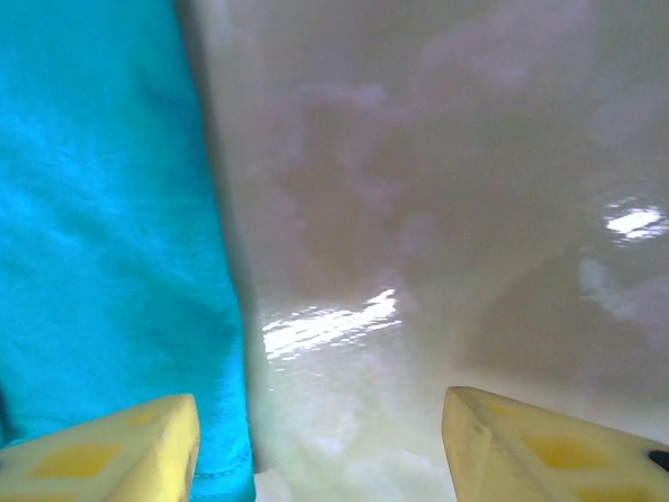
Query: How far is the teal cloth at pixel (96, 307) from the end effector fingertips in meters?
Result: Something like 0.079 meters.
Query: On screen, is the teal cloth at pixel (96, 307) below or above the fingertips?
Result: In the frame, the teal cloth at pixel (96, 307) is above the fingertips.
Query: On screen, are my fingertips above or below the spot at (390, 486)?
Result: In the image, the fingertips are above the spot at (390, 486).
